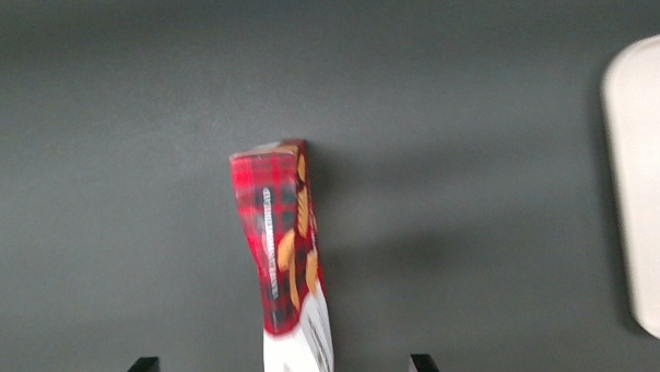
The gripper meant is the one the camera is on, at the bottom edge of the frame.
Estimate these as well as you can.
The distance from the fingertips to the box at (290, 283) is 11 cm.
